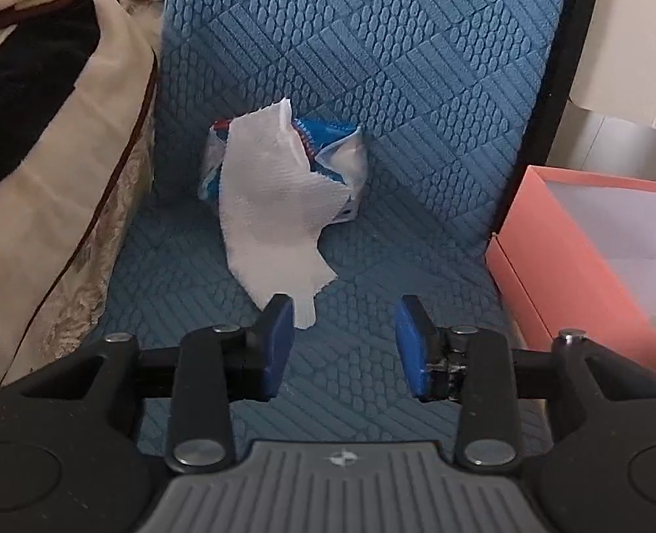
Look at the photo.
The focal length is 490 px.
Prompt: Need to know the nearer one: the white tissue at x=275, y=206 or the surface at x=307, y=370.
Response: The surface at x=307, y=370 sits closer.

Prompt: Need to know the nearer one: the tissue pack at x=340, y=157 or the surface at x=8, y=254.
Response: The surface at x=8, y=254 sits closer.

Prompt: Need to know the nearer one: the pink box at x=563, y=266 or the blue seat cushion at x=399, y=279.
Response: The pink box sits closer.

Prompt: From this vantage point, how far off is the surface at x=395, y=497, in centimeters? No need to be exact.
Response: Estimated at 6 centimeters.

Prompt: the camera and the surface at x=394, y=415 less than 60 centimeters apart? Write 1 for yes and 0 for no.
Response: 1

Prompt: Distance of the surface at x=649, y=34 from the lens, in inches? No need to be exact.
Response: 15 inches from the camera.

